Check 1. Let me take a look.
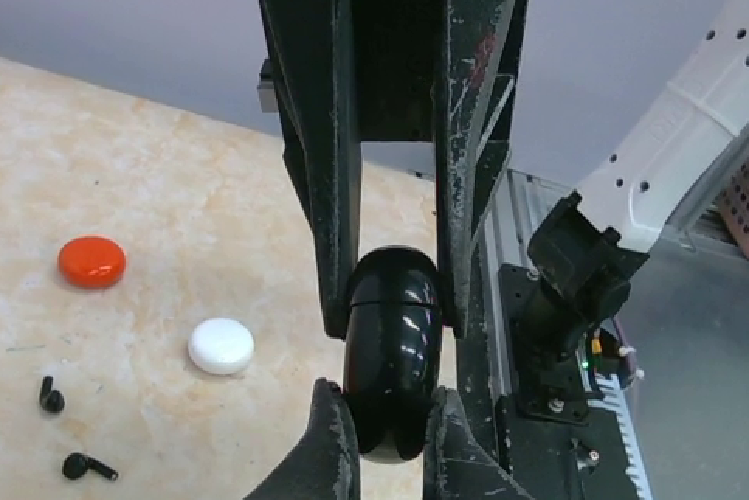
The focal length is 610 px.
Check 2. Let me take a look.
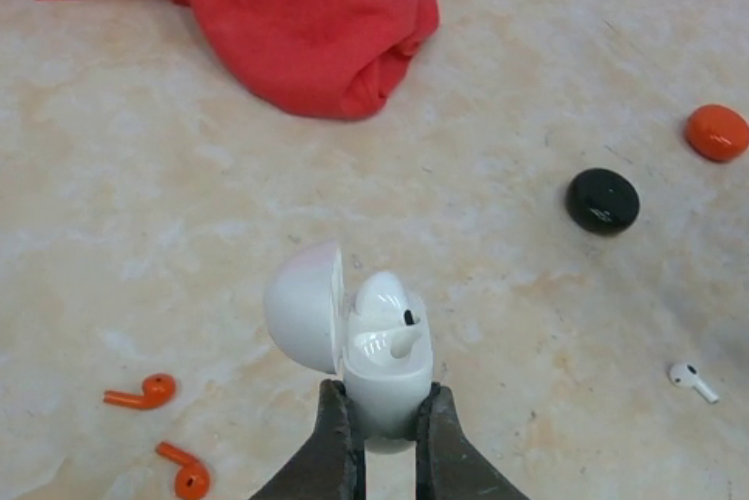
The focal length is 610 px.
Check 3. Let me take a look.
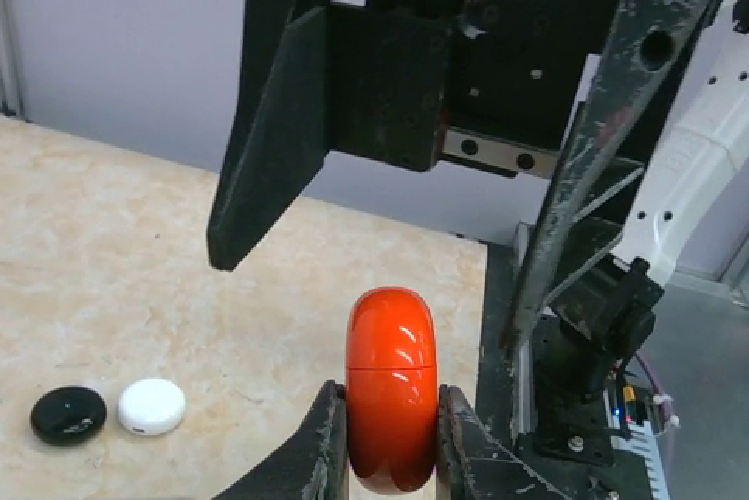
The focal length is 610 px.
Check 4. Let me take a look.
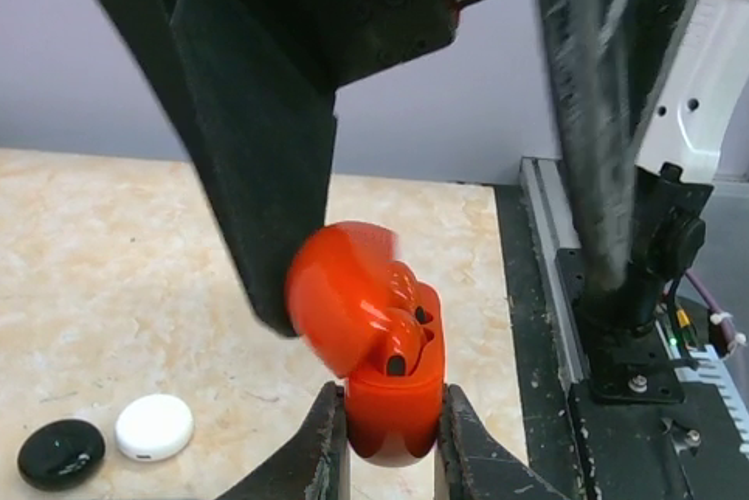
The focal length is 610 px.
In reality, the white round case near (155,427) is 0.048 metres wide.
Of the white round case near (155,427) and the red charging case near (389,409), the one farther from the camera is the white round case.
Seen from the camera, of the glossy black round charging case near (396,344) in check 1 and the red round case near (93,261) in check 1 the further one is the red round case.
